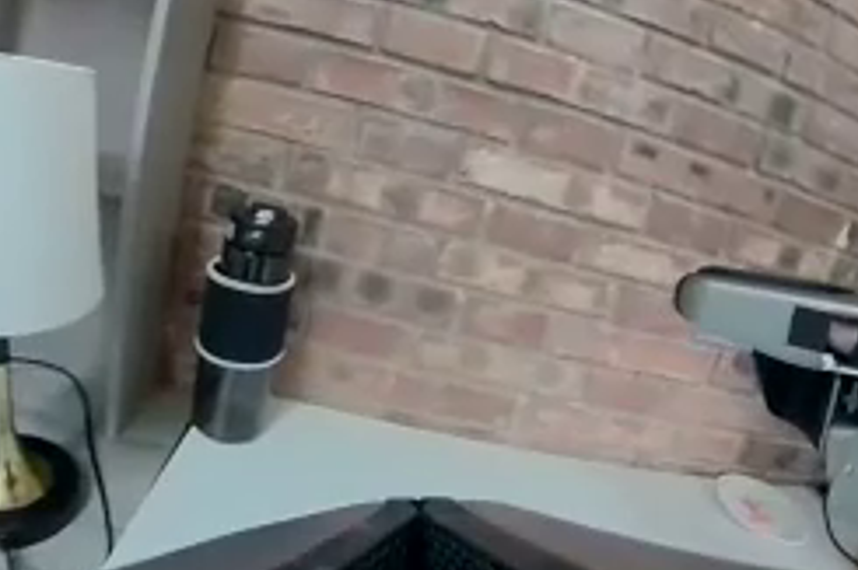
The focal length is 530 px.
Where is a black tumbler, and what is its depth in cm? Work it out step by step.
Pixel: (253, 274)
Edge pixels: (200, 316), (286, 327)
Apparent size = √((286 - 200)² + (327 - 316)²) = 87 px
True size ≈ 8.6 cm
Depth = focal length · true size / apparent size = 530 · 8.6 / 87 = 52.4 cm
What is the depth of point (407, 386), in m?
0.66
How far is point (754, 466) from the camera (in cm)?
71.0
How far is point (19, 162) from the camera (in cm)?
28.7
